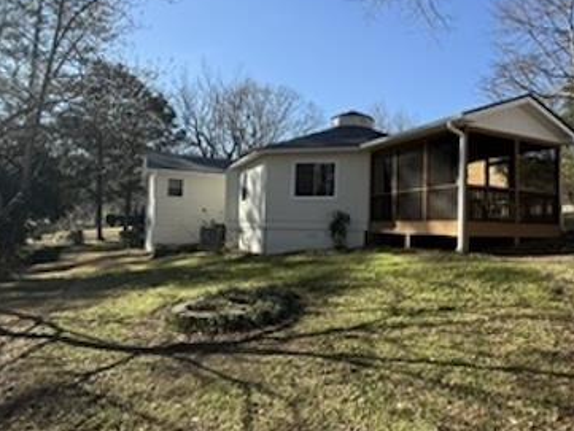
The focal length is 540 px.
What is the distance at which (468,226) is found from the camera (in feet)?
36.7

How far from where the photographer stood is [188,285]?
11363 millimetres

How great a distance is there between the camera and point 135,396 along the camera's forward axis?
576cm

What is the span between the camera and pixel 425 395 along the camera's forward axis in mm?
4654

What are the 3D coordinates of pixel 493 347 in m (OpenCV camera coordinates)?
(2.17, 1.38, 5.48)

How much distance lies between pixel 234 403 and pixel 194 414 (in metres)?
0.36

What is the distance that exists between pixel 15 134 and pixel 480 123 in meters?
9.01

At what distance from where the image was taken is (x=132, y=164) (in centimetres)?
3564

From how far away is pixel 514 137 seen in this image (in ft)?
39.1

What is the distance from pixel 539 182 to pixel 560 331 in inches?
349

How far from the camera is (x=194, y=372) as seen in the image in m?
6.09

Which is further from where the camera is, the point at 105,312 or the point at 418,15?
the point at 105,312

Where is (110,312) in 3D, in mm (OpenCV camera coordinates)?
(-3025, 1685, 9923)

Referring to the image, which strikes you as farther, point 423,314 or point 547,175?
point 547,175

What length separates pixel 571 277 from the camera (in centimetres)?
795

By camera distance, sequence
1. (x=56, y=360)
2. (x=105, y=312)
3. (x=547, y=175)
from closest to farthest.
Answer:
(x=56, y=360) → (x=105, y=312) → (x=547, y=175)

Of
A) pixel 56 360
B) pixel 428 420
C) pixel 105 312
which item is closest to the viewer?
pixel 428 420

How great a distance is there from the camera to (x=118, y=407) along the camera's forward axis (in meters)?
5.59

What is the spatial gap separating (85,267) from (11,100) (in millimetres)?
10613

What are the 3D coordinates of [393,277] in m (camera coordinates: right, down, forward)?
(1.87, 1.07, 9.27)

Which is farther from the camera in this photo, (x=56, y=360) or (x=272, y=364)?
(x=56, y=360)

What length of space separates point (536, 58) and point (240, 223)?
13.8 m

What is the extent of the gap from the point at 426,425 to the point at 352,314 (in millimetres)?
3291
